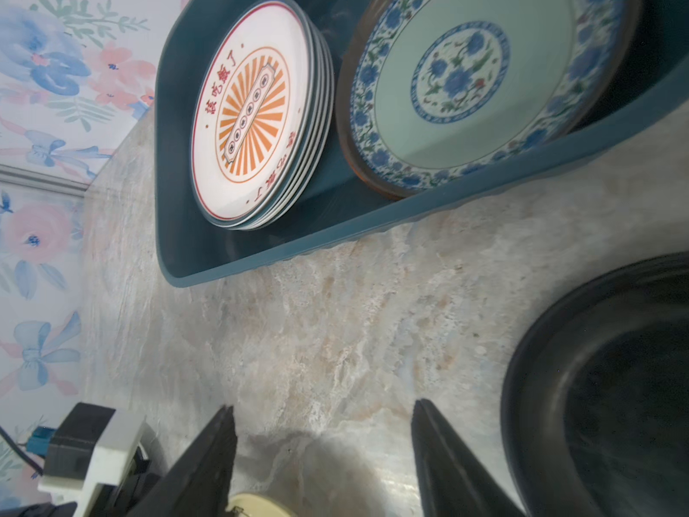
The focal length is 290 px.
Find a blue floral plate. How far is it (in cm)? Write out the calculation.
Position in the image: (467, 79)
Edge pixels: (336, 98), (597, 98)
Apparent size = 597 − 336 = 261 px
True size ≈ 14.6 cm
Depth = focal length × true size ÷ apparent size = 290 × 14.6 ÷ 261 = 16.2 cm
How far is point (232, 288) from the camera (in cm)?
32.1
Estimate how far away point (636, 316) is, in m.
0.120
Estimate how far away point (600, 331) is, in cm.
12.7
